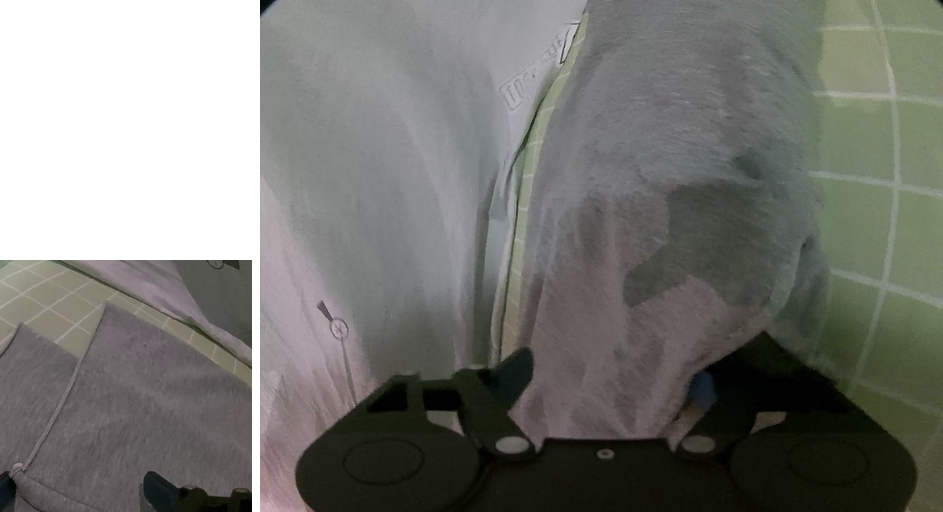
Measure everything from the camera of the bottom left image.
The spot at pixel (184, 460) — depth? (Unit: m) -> 0.163
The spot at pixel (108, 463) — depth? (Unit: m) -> 0.141
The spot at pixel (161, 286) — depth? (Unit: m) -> 0.295
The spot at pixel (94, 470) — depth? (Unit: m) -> 0.136
